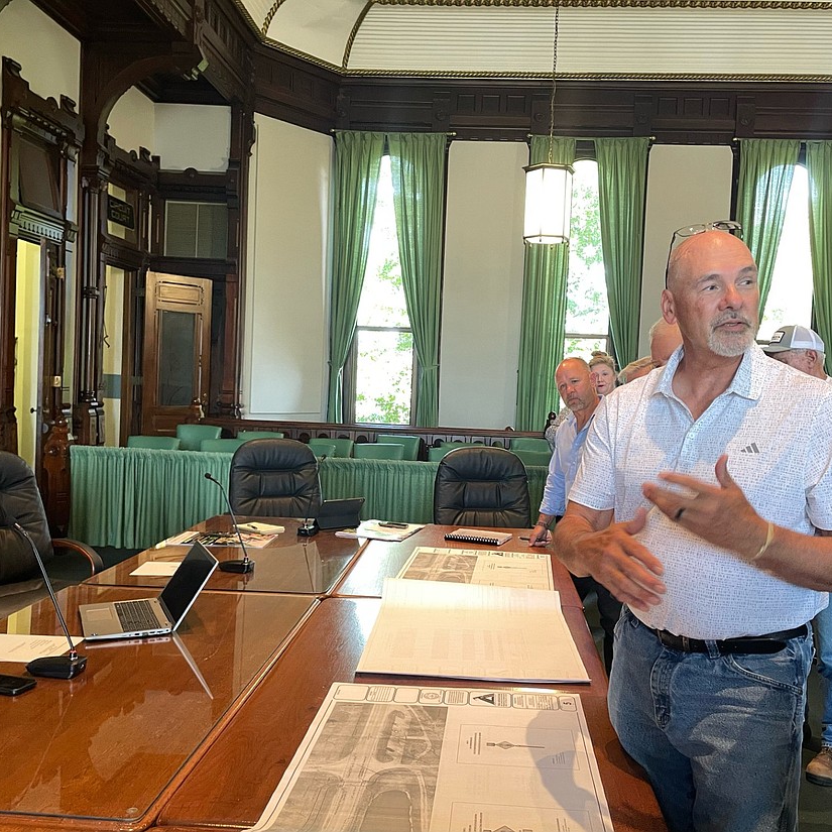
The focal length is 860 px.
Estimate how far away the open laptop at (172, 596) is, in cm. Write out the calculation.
Opposite edges: (82, 637), (218, 564)
Actual size across the line of sight ≈ 36.9 cm
Apparent size = √((218 − 82)² + (637 − 564)²) = 154 px
Distance from the camera = focal length × actual size / apparent size = 860 × 36.9 / 154 = 206.1 cm
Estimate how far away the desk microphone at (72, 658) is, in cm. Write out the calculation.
Opposite edges: (20, 524), (34, 677)
Actual size across the line of sight ≈ 30.4 cm
Apparent size = √((34 − 20)² + (677 − 524)²) = 154 px
Distance from the camera = focal length × actual size / apparent size = 860 × 30.4 / 154 = 169.8 cm
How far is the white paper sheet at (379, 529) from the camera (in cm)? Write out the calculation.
Opposite edges: (335, 535), (423, 525)
Actual size across the line of sight ≈ 36.5 cm
Apparent size = √((423 − 335)² + (535 − 525)²) = 89 px
Distance from the camera = focal length × actual size / apparent size = 860 × 36.5 / 89 = 352.7 cm
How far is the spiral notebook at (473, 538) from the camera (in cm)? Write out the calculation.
Opposite edges: (445, 533), (510, 540)
Actual size across the line of sight ≈ 25.7 cm
Apparent size = √((510 − 445)² + (540 − 533)²) = 65 px
Distance from the camera = focal length × actual size / apparent size = 860 × 25.7 / 65 = 340.0 cm
